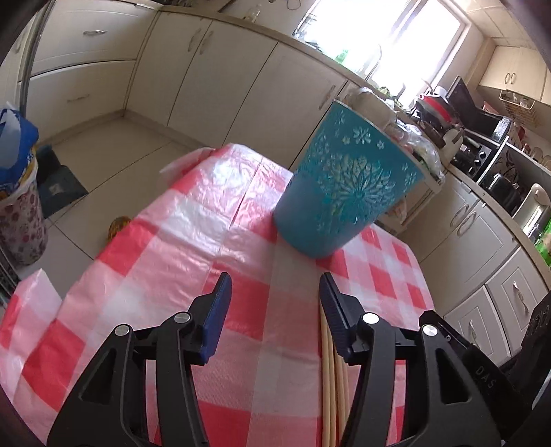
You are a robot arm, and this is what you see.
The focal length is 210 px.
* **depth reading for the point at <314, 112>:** 89 centimetres
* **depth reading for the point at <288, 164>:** 108 centimetres
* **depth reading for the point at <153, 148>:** 95 centimetres
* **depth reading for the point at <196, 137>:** 105 centimetres
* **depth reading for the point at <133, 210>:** 65 centimetres
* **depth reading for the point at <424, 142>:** 64 centimetres
